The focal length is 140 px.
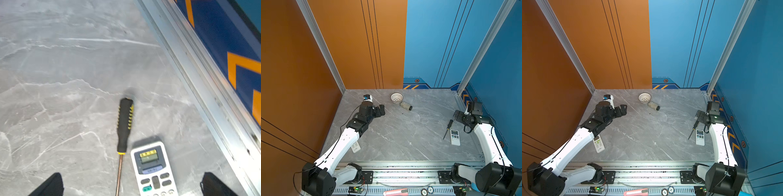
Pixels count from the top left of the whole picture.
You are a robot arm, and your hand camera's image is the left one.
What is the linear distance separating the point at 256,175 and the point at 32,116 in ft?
1.447

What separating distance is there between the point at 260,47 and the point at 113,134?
0.280 meters

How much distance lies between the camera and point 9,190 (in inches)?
10.93

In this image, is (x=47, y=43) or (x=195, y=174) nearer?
(x=195, y=174)

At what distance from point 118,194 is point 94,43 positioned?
11.35 inches

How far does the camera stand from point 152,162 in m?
0.246

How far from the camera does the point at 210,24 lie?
0.292 m

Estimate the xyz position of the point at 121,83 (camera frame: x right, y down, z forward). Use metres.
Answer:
(-0.018, -0.028, 0.293)

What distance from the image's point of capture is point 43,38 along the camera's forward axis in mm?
334

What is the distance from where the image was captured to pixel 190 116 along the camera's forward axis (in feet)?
0.876

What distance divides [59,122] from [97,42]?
179 mm

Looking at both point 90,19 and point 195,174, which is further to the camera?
point 90,19

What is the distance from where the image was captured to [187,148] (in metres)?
0.258

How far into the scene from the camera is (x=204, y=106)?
271mm

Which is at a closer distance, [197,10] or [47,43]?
[197,10]

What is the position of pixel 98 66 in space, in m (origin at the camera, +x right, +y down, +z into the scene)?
(-0.068, -0.062, 0.305)

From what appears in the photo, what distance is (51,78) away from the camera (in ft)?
1.024
